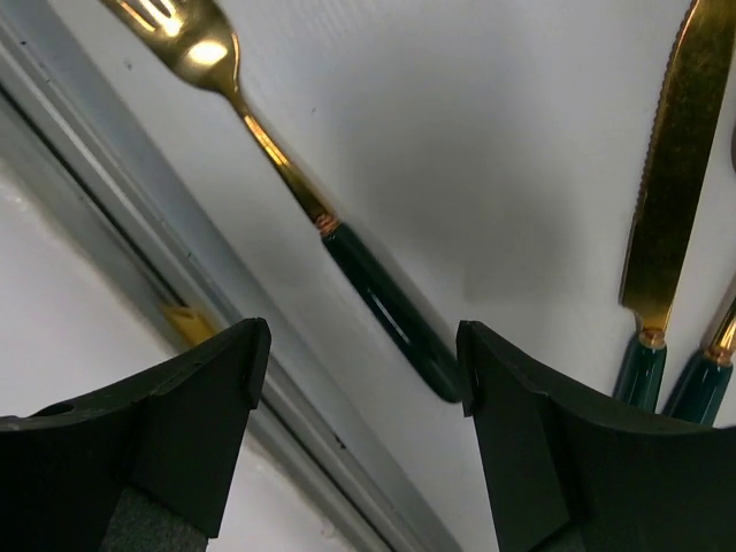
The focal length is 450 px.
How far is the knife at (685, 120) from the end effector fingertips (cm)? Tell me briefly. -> Distance from the claw tips to the knife at (685, 120) is estimated at 11.3 centimetres.
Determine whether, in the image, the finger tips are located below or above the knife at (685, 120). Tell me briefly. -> In the image, the finger tips are below the knife at (685, 120).
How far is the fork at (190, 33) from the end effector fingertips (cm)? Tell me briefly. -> Distance from the claw tips to the fork at (190, 33) is estimated at 10.2 centimetres.
